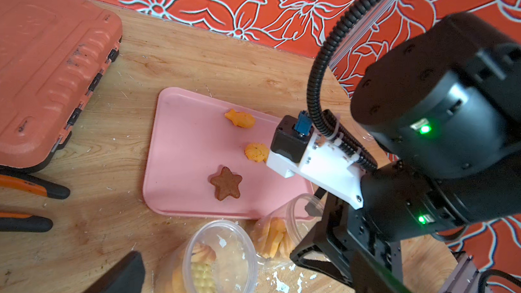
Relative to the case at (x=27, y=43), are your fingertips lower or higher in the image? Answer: In the image, the fingertips appear lower than the case at (x=27, y=43).
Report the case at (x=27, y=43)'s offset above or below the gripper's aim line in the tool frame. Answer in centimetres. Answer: Shift 6.9 cm up.
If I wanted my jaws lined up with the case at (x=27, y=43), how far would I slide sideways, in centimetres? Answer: Probably 26.5 cm to the left.
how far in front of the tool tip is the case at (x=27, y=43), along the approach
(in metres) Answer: 0.221 m from the fingertips.
